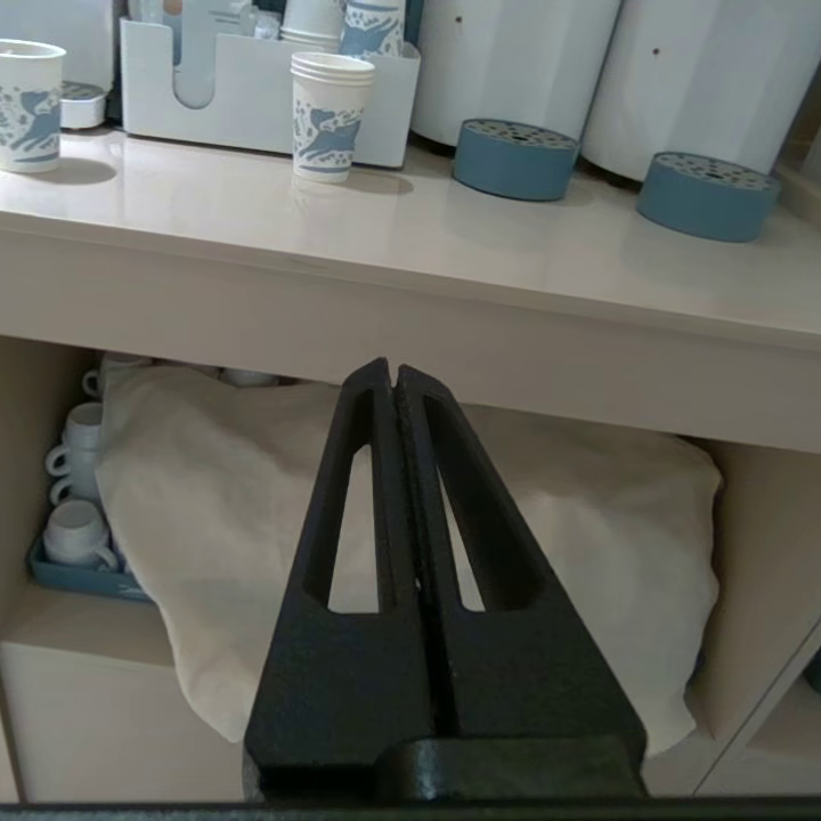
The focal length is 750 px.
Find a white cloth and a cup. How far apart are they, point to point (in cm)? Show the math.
White cloth: at (209, 446), depth ≈ 83.2 cm
Cup: at (331, 75), depth ≈ 62.9 cm
Difference across the image ≈ 34.6 cm
Depth difference = 83.2 - 62.9 = 20.3 cm
Distance = √(difference across the image² + depth difference²) = √(34.6² + 20.3²) = 40.1 cm
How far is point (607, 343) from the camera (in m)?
0.551
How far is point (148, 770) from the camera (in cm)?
92.4
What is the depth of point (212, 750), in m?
0.888
